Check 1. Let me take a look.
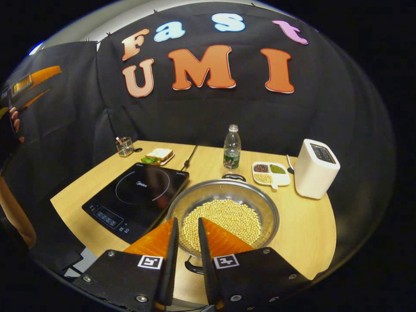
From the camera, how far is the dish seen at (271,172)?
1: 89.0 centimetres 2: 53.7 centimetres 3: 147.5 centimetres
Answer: 2
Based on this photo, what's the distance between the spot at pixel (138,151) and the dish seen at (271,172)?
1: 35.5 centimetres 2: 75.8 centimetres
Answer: 2
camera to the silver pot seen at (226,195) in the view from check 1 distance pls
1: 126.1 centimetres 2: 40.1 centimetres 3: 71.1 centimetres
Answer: 2
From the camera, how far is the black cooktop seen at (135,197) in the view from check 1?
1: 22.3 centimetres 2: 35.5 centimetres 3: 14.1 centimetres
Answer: 2
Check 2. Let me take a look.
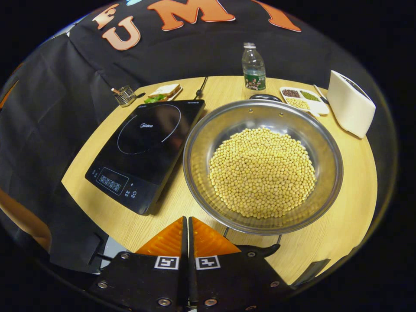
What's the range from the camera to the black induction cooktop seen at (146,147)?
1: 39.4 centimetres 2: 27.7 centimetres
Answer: 2
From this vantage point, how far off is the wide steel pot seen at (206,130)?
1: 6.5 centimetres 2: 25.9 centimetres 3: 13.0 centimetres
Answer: 2
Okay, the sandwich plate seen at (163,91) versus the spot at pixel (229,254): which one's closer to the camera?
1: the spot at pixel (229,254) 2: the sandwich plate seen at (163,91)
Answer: 1
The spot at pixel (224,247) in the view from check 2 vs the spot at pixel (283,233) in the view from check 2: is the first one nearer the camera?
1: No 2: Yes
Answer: 2
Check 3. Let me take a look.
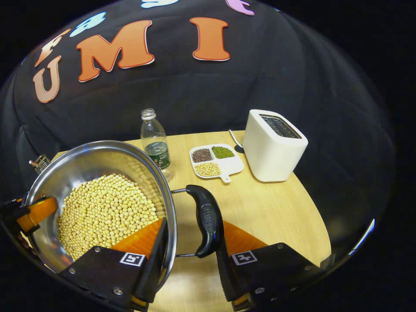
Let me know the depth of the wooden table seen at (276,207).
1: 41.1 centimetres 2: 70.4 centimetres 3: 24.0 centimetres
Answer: 3
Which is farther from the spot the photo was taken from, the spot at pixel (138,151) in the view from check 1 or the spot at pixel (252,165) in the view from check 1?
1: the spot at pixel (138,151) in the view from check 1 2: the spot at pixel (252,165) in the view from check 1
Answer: 1
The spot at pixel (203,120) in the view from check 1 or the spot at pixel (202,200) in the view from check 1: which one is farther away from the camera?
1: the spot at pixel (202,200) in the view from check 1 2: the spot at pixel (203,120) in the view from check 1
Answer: 2
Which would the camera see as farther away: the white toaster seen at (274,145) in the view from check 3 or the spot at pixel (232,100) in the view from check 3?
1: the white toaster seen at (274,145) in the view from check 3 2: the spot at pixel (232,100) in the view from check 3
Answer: 2
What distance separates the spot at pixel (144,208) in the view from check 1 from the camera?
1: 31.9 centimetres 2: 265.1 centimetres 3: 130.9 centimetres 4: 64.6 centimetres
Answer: 1
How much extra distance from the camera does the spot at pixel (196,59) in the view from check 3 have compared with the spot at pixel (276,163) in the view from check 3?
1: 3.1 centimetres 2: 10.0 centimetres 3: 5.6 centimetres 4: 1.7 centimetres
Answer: 2
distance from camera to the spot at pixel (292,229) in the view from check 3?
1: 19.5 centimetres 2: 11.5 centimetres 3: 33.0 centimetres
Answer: 1
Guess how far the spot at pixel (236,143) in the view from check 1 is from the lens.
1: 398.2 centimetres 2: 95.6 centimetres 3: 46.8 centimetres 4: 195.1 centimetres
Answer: 3
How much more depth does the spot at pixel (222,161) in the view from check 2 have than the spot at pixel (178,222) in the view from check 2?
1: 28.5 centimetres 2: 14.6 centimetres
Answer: 2
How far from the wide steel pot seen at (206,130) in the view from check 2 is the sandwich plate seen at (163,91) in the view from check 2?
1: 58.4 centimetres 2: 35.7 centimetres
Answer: 2
